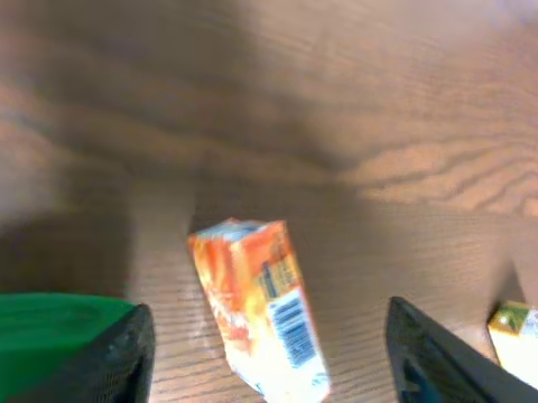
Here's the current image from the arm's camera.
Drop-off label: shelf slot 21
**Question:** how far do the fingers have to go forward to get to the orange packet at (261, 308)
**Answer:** ~3 centimetres

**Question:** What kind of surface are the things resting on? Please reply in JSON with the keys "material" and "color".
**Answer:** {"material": "wood or wood-grain", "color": "brown"}

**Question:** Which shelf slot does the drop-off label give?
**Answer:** The label gives shelf slot 21.

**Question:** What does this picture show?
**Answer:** It shows a close view of a wooden surface with an orange packet lying between two dark gripper fingers, and parts of a green object and a white and yellow item at the sides.

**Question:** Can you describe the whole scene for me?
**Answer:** An orange packet with a white label and dark barcode-like stripes lies on a brown wood-grain surface. A green object is partly in view at the lower left, and a small white and yellow item is cut off at the right edge. Two dark, blurry gripper fingers reach in from the bottom.

